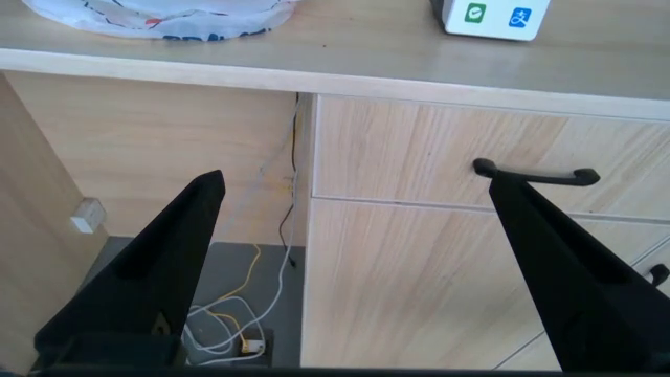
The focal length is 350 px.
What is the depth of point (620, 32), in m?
0.420
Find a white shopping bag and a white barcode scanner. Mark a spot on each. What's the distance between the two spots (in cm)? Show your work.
White shopping bag: pixel (168, 16), depth ≈ 29.4 cm
White barcode scanner: pixel (492, 17), depth ≈ 34.7 cm
Difference across the image ≈ 29.9 cm
Depth difference = 34.7 - 29.4 = 5.3 cm
Total distance = sqrt(difference across the image^2 + depth difference^2) = sqrt(29.9^2 + 5.3^2) = 30.4 cm
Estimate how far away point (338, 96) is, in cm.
30.0
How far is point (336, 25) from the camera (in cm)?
35.6
